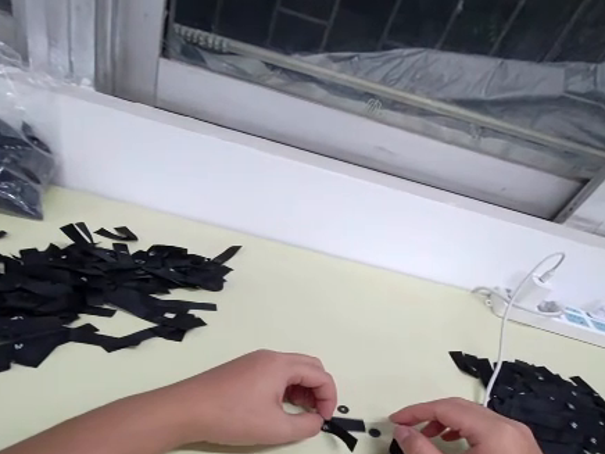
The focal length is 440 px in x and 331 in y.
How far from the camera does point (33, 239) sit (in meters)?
0.49

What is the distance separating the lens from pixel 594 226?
65.5 cm

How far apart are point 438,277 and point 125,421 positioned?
521 mm

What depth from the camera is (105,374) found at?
31.8cm

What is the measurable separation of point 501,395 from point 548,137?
639mm

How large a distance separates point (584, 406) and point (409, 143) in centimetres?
50.1

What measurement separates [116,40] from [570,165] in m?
0.72

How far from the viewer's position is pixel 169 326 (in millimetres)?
390

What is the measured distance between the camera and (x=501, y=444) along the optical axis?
230mm

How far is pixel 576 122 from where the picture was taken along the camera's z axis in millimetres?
820

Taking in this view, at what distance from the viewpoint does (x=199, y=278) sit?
0.48m

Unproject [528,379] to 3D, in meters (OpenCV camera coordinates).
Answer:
(0.235, 0.205, 0.415)

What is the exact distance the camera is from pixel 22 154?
564 millimetres

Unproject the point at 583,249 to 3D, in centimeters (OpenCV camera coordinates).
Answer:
(41.9, 4.5, 65.2)

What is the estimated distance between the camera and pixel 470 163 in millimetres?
683

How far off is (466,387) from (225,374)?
0.861 ft

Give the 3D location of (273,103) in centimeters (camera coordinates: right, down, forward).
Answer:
(-3.7, -21.5, 69.2)
